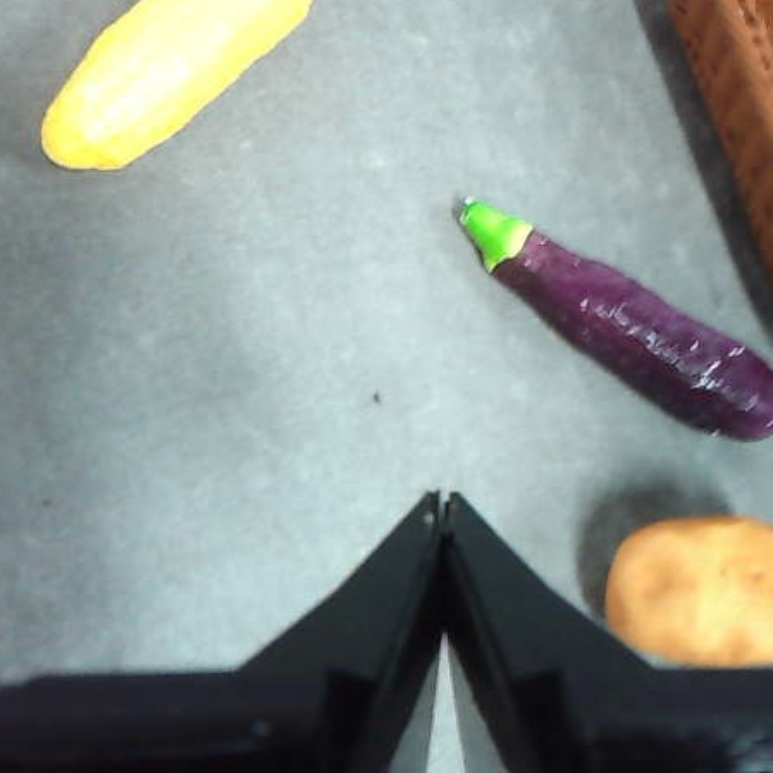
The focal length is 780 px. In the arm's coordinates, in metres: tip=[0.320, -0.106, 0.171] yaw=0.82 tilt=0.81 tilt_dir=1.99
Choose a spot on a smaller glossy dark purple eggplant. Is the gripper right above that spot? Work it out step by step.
Smaller glossy dark purple eggplant: at (687, 367)
Spot straight below the gripper: (269, 592)
Offset right in the image ≈ 0.160 m
Offset up in the image ≈ 0.092 m
Image right, in the arm's axes = (cos(yaw), sin(yaw)) = (cos(0.82), sin(0.82)) = (0.682, 0.731)
Image up, in the arm's axes = (-sin(yaw), cos(yaw)) = (-0.731, 0.682)
Move = offset right · image right + offset up · image up = 0.160 · (0.682, 0.731) + 0.092 · (-0.731, 0.682) = (0.042, 0.180) m
Goal = tip + move = (0.320, -0.106) + (0.042, 0.180) = (0.362, 0.074) m
Length of the move = √(0.042² + 0.180²) = 0.185 m
Lined up (within 0.02 m)? 0.185 ≥ 0.02, so no
